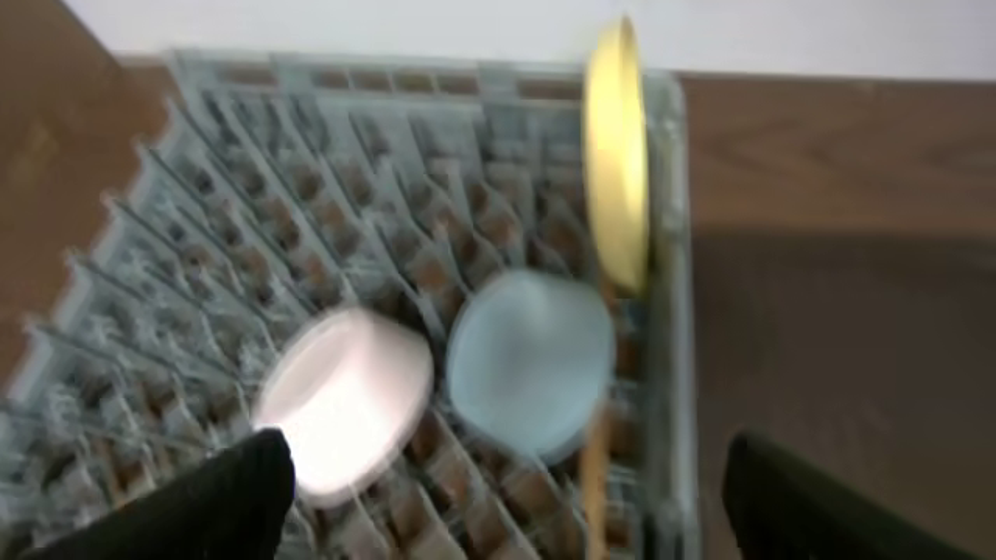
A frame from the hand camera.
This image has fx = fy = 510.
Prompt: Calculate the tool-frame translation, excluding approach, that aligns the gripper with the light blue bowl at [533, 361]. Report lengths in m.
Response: 0.019 m to the right, 0.105 m down.

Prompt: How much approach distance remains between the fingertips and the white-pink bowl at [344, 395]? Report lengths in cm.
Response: About 15.2 cm.

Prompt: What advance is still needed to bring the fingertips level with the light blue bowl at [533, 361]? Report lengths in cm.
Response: About 18.2 cm.

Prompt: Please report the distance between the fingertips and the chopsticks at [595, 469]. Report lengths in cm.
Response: About 27.3 cm.

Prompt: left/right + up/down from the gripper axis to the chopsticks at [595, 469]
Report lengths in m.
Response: 0.064 m to the right, 0.194 m down.

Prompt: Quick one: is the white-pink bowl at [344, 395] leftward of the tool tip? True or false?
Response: True.

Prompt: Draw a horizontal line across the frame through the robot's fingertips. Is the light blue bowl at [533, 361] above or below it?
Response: Above.

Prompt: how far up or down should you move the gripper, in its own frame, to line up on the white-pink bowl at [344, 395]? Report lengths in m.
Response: 0.108 m down.

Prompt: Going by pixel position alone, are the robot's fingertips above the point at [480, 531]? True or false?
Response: True.

